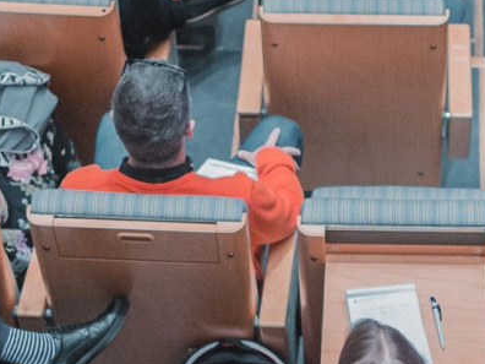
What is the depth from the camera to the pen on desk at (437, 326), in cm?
272.7
